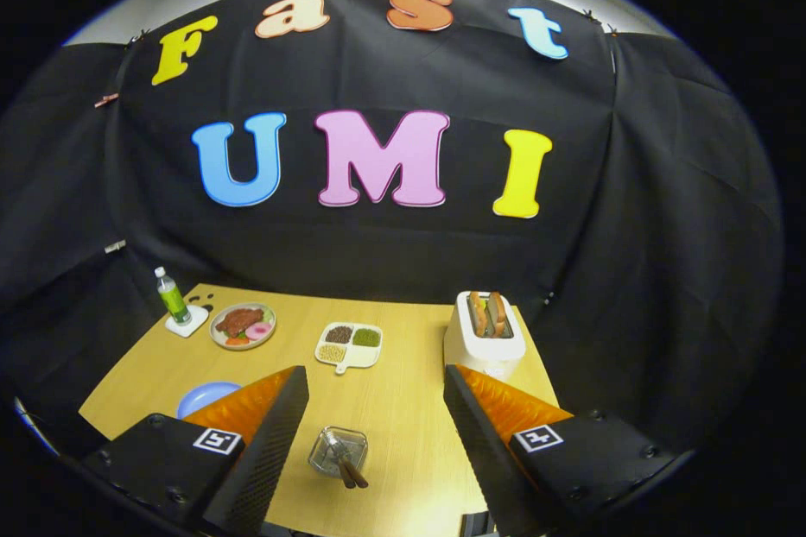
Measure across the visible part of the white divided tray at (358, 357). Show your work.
True span ≈ 16.6 cm
Edges: (315, 348), (381, 348)
Span in the image = 381 - 315 = 66 px
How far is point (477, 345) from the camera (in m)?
0.444
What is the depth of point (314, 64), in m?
0.577
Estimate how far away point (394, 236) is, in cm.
83.1
